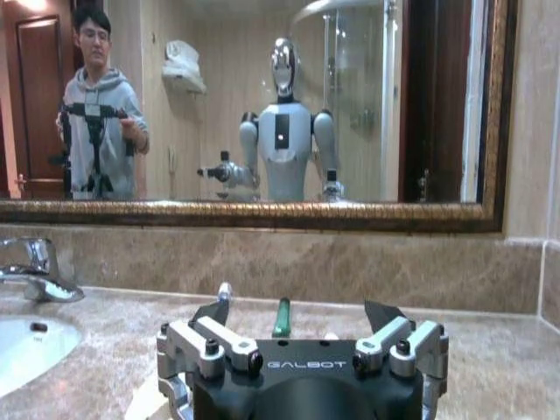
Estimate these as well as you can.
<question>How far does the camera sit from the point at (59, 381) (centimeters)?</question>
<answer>Looks like 43.5 cm.</answer>
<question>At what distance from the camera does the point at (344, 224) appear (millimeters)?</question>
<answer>About 641 mm from the camera.</answer>
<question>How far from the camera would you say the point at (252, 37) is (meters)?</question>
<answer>The point at (252, 37) sits about 2.992 m away.</answer>
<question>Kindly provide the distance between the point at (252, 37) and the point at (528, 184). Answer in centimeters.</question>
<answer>Around 288.6 cm.</answer>
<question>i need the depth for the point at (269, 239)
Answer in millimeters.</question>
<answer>Roughly 676 mm from the viewpoint.</answer>
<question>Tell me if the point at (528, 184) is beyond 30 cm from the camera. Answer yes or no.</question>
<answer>yes</answer>
